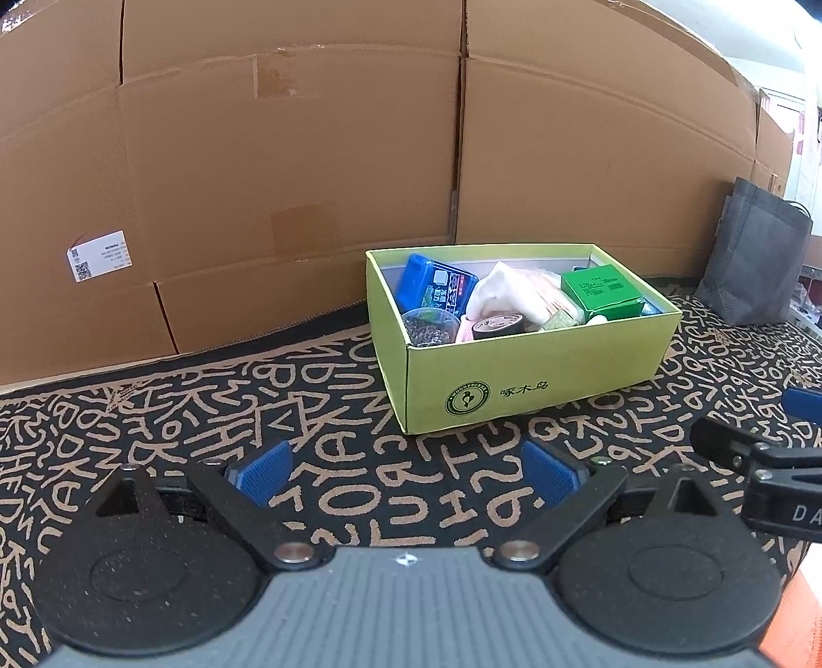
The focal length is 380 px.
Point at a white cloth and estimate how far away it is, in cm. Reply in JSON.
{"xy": [496, 296], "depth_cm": 33.0}
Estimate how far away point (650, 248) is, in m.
0.565
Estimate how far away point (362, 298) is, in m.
0.447
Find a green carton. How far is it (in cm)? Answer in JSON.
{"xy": [601, 291], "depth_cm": 34.5}
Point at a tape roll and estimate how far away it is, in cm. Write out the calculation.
Location: (496, 325)
Edges: (473, 329), (523, 322)
Size in pixels = √((523 − 473)² + (329 − 322)²) = 50 px
True size ≈ 4.6 cm
Depth = focal length × true size / size in pixels = 380 × 4.6 / 50 = 35.0 cm
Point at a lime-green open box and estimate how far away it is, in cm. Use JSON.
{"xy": [540, 370], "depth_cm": 31.2}
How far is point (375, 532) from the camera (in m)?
0.260
